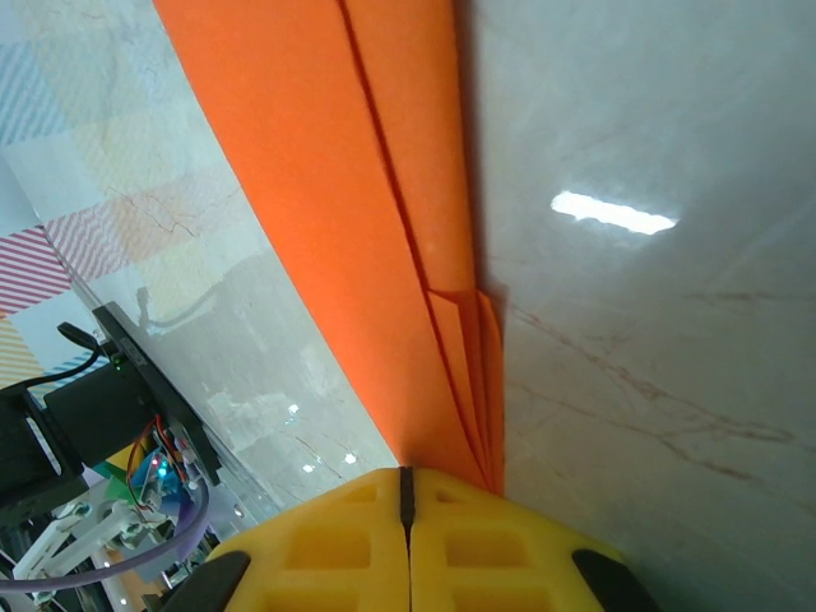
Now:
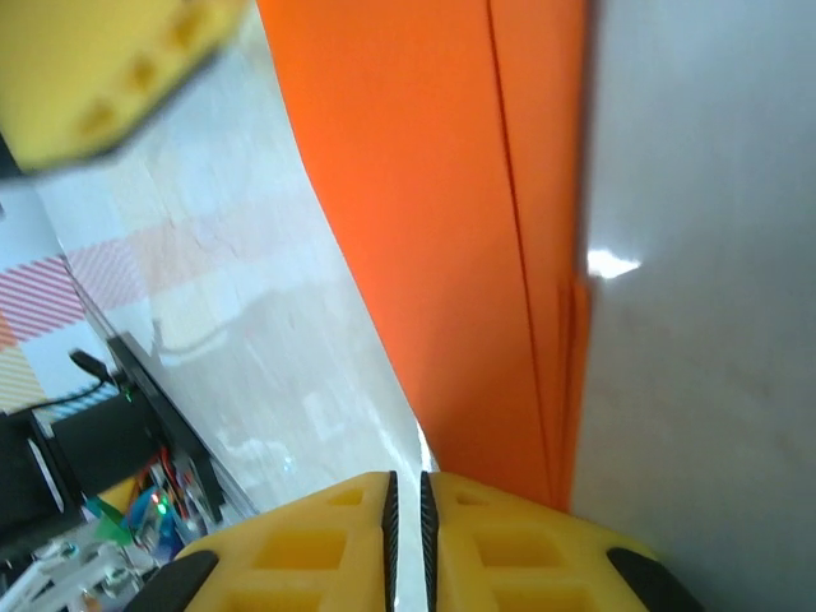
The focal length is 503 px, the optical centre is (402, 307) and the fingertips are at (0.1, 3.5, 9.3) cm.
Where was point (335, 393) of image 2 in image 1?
[297, 370]
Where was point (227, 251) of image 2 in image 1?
[183, 228]
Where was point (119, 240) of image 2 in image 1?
[88, 212]
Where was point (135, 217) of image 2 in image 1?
[98, 190]
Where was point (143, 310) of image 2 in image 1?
[123, 281]
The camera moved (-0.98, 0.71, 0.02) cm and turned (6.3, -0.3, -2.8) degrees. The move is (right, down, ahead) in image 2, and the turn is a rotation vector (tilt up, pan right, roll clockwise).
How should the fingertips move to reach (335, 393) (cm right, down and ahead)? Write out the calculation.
Same point in image 1: (297, 370)
Lens distortion: small
Without the rotation = (297, 370) rotated by (-6.3, 0.3, 2.8) degrees = (293, 422)
Shift in x = 293 - 335 = -42 px
Pixels from centre = 293 - 402 = -109 px
Depth = (focal length * move right - pixels from centre * move ahead) / shift = (503 * (-0.98) - (-109) * 0.02) / (-42) = (-492.94 - (-2.18)) / (-42) = -490.76 / (-42) = 11.7 cm
Right of the camera = (x - centre x) * depth / focal length = (335 - 402) * 11.7 / 503 = -1.6 cm
Down from the camera = (y - centre y) * depth / focal length = (393 - 307) * 11.7 / 503 = 2.0 cm
From the fingertips = (right, down, depth) - fingertips = (-1.6, 2.0, 11.7) - (0.1, 3.5, 9.3) = (-1.7, -1.5, 2.4) cm
Would the fingertips close on that exact spot? no
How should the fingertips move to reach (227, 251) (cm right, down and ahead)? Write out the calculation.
Same point in image 1: (183, 228)
Lens distortion: small
Without the rotation = (183, 228) rotated by (-6.3, 0.3, 2.8) degrees = (191, 274)
Shift in x = 191 - 227 = -36 px
Pixels from centre = 191 - 402 = -211 px
Depth = (focal length * move right - pixels from centre * move ahead) / shift = (503 * (-0.98) - (-211) * 0.02) / (-36) = (-492.94 - (-4.22)) / (-36) = -488.72 / (-36) = 13.6 cm
Right of the camera = (x - centre x) * depth / focal length = (227 - 402) * 13.6 / 503 = -4.7 cm
Down from the camera = (y - centre y) * depth / focal length = (251 - 307) * 13.6 / 503 = -1.5 cm
From the fingertips = (right, down, depth) - fingertips = (-4.7, -1.5, 13.6) - (0.1, 3.5, 9.3) = (-4.8, -5.0, 4.3) cm
Would the fingertips close on that exact spot? no
